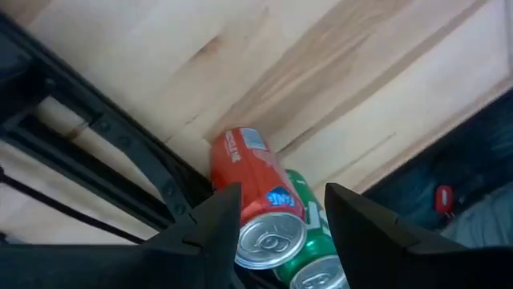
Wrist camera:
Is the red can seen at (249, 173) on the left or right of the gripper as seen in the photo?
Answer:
left
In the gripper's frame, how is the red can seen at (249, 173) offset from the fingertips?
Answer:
1.7 cm left / 3.0 cm down / 8.0 cm forward
